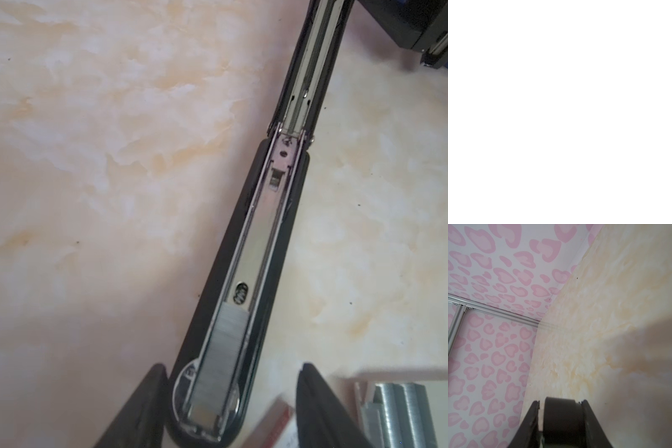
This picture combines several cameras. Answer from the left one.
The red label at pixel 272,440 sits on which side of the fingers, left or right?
Right
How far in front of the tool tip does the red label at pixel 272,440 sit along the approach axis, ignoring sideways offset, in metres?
About 0.009 metres
